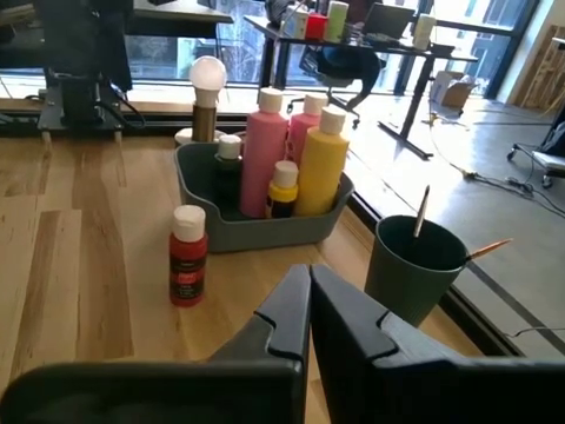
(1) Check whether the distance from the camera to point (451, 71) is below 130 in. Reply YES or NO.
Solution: NO
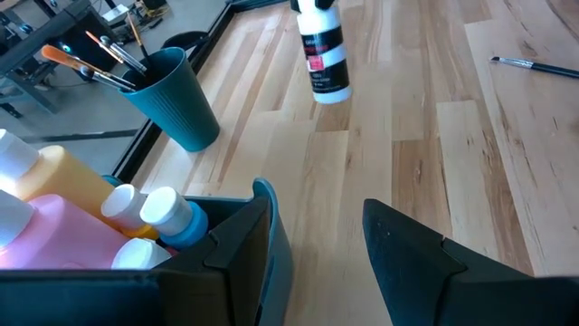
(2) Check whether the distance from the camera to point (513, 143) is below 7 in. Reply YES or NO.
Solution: NO
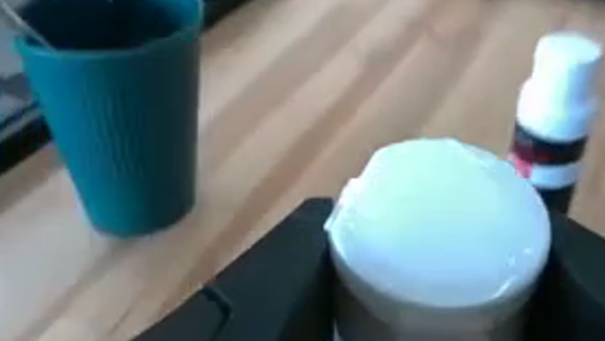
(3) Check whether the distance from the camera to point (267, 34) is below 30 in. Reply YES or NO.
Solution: YES
